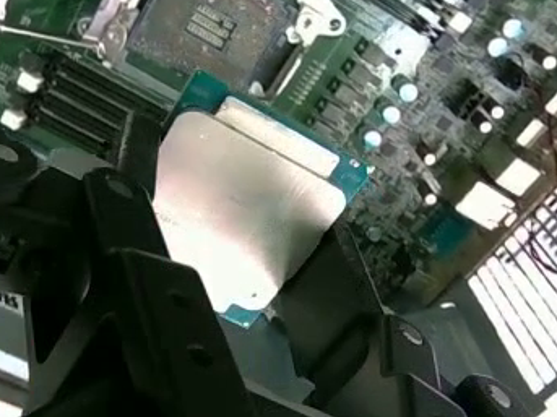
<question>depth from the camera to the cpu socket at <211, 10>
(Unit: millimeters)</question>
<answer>Approximately 284 millimeters.</answer>
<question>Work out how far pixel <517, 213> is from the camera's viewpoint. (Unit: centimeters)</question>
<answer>Maybe 31.7 centimeters.</answer>
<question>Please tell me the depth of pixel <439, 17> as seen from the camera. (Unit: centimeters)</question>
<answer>Around 29.2 centimeters.</answer>
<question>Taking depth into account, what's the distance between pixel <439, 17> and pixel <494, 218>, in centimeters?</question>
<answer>Straight line: 9.6 centimeters.</answer>
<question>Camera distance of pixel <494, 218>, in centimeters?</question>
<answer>Estimated at 31.7 centimeters.</answer>
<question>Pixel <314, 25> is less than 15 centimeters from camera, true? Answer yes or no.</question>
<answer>No.</answer>
